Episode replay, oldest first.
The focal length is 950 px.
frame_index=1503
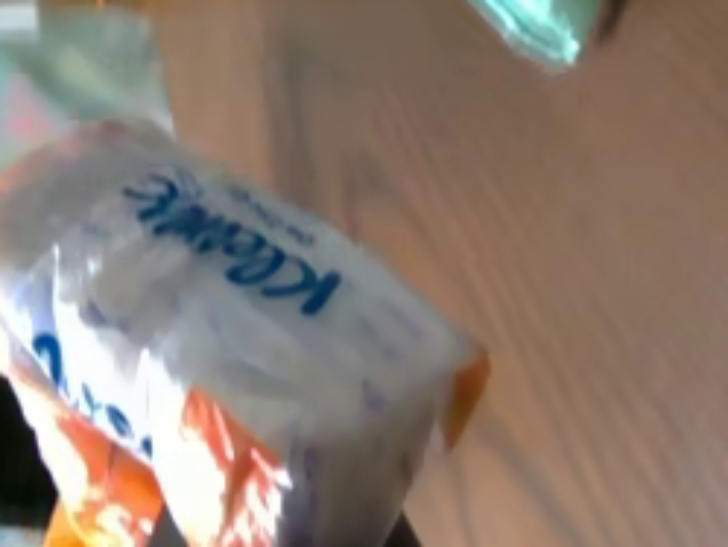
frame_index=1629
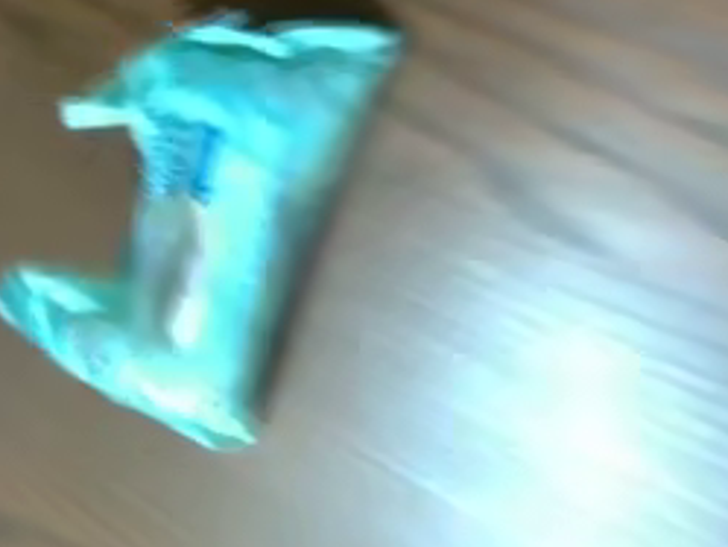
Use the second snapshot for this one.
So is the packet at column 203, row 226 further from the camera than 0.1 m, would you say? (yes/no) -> Yes
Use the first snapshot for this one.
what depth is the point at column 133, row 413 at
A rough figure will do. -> It's 0.07 m away.
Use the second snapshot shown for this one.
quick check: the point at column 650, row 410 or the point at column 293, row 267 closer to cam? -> The point at column 650, row 410, it seems.
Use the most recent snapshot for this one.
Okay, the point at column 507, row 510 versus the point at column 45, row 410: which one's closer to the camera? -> The point at column 507, row 510 is closest.
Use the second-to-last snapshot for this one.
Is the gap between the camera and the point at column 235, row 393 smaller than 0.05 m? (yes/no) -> No
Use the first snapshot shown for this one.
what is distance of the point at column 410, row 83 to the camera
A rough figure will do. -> I'd say 0.31 m.
